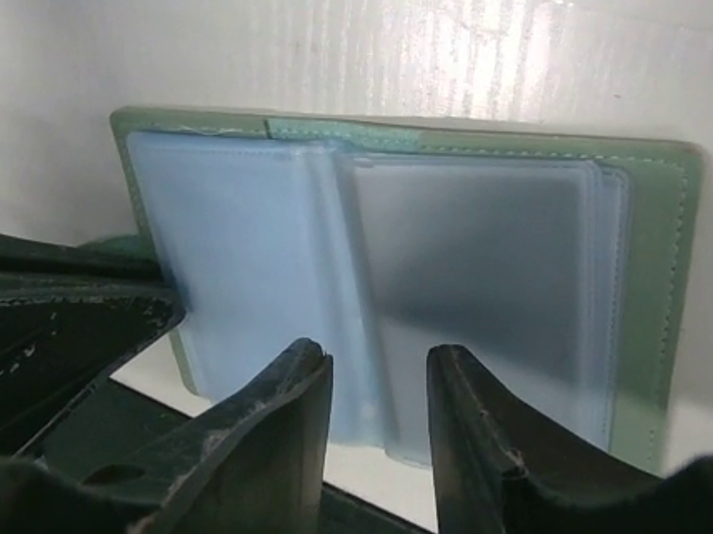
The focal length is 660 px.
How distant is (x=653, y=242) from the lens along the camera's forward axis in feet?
0.43

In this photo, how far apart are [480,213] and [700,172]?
45mm

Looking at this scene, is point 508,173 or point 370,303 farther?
point 370,303

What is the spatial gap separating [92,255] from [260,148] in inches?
2.70

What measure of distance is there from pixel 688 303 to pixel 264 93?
0.11m

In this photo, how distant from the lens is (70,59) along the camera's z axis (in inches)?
7.59

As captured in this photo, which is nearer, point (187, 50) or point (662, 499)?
point (662, 499)

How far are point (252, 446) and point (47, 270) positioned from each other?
0.13m

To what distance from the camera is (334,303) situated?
0.18 metres

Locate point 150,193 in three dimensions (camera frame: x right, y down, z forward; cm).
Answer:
(-6.0, -2.1, 19.5)

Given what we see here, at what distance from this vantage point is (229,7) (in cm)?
15.8

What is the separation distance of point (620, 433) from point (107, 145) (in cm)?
16.7

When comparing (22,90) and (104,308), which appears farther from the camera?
(22,90)

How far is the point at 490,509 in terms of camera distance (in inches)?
3.04

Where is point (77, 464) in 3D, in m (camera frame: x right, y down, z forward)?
(-0.128, 0.091, 0.305)

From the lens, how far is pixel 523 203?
0.455 ft

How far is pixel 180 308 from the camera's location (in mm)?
206

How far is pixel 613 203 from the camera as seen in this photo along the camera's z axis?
0.13 metres

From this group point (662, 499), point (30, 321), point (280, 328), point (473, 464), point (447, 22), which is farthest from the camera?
point (280, 328)

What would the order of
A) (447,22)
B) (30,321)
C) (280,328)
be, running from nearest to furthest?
(447,22) → (30,321) → (280,328)

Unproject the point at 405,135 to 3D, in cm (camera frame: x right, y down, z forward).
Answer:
(1.1, -3.0, 14.9)

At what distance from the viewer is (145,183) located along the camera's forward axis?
194mm

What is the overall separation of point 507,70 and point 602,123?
2.2 cm
